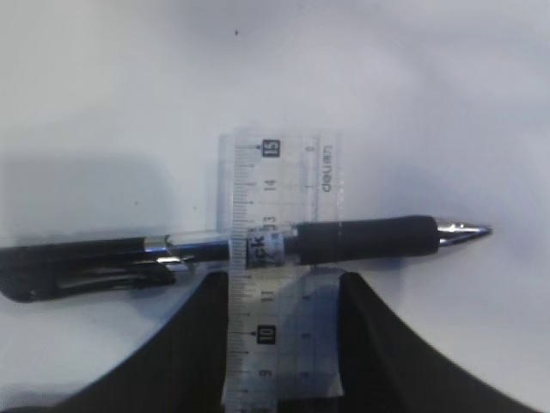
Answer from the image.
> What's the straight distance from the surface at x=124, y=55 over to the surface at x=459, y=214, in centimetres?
10.9 cm
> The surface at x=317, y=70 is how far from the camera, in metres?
0.125 m
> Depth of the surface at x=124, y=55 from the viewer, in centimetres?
12.6 cm
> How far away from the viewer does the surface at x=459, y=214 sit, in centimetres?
12.4 cm
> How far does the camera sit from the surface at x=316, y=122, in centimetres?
12.5 cm
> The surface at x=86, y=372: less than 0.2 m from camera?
yes
